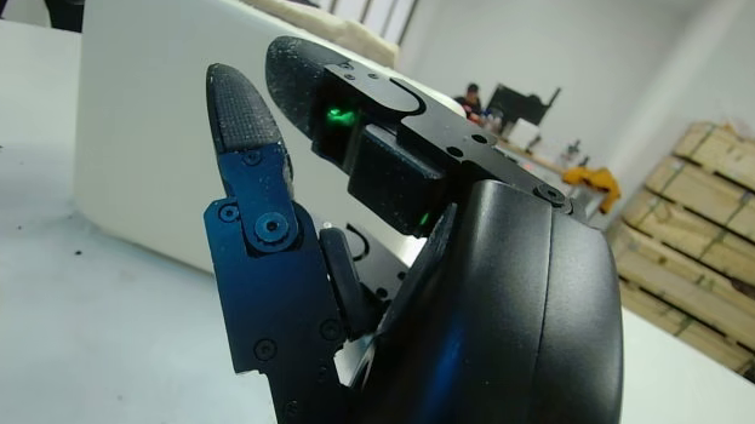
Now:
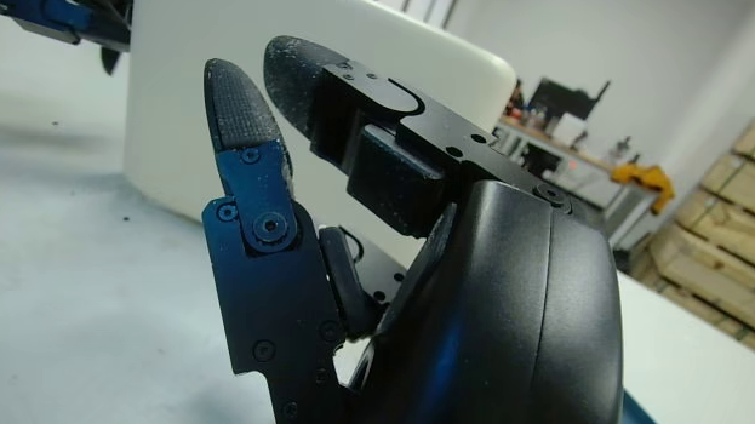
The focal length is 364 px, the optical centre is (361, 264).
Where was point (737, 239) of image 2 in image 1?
[679, 235]
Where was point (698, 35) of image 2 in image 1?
[641, 44]
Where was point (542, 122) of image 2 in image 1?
[498, 127]
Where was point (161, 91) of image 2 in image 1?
[114, 123]
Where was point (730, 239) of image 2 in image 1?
[672, 235]
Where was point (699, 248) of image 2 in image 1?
[645, 245]
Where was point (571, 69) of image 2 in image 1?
[525, 76]
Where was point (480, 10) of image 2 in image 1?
[438, 16]
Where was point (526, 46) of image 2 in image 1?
[482, 53]
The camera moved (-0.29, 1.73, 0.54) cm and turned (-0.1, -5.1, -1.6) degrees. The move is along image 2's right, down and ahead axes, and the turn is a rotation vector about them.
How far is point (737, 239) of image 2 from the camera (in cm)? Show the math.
Same point in image 1: (679, 235)
Lens distortion: too large to triangulate
Depth by eye ~ 207.7 cm
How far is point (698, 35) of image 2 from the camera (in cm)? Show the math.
Same point in image 1: (641, 44)
Lens distortion: too large to triangulate
Depth by eye ~ 250.0 cm
